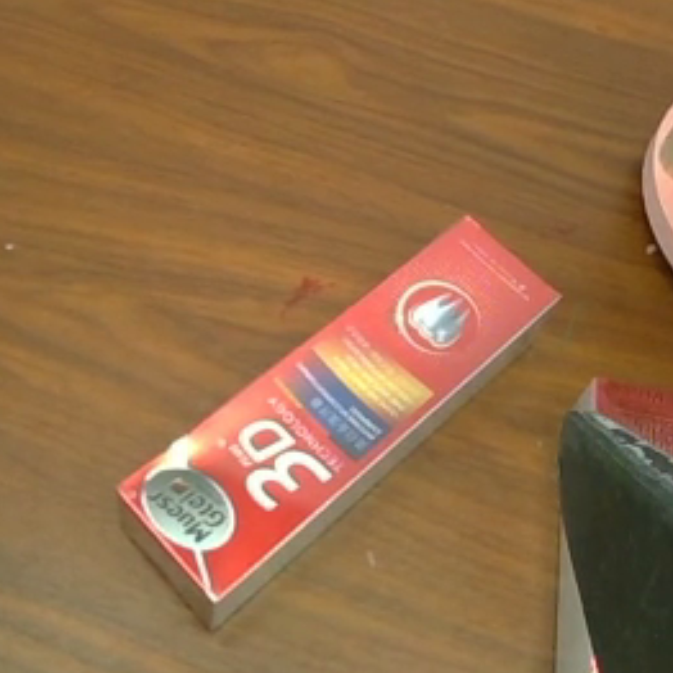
For my lab report, what is the width of the red carton seen at [258, 481]? No need to be exact. Around 2 in
Guess the length of the red carton seen at [258, 481]. No need to be exact. Around 8 in
Quick one: depth of the red carton seen at [258, 481]? No need to be exact. Around 14 in
